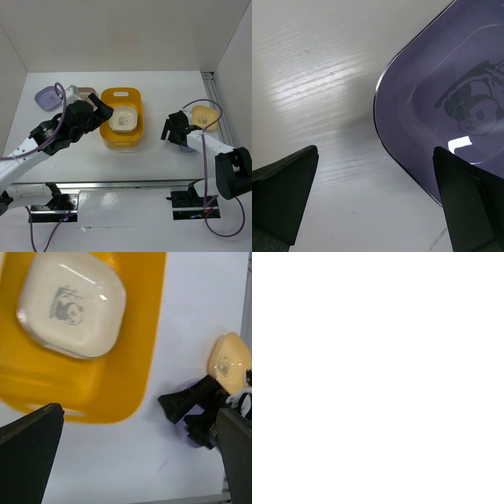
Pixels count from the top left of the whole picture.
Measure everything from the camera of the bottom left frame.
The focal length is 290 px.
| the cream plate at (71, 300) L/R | left |
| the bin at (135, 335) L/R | left |
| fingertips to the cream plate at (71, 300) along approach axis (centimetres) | 28 |
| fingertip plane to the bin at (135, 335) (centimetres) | 25 |
